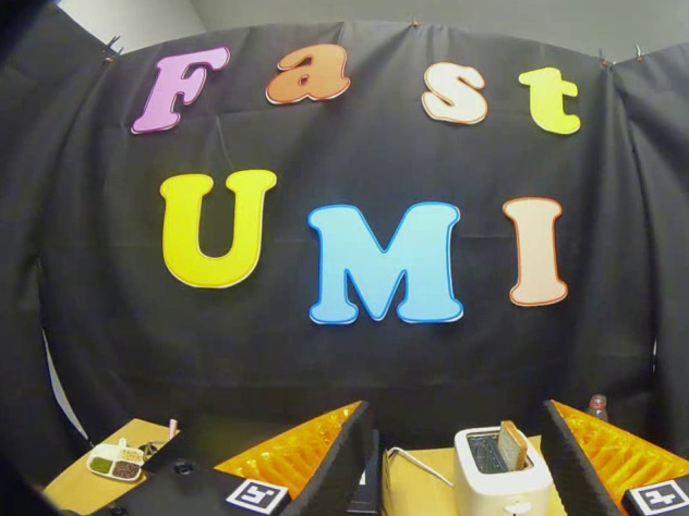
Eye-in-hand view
Q1. Is pixel [665, 98] less than 18 inches out from the lens?
A1. no

Q2. Is the white toaster at [505, 498] less than 30 inches out from the lens?
A2. yes

Q3. Is pixel [433, 59] less than 70 inches out from the lens?
A3. yes

Q4. Is pixel [373, 136] less than 10 inches out from the lens?
A4. no

Q5. Is pixel [270, 49] less than 30 inches out from the lens?
A5. no

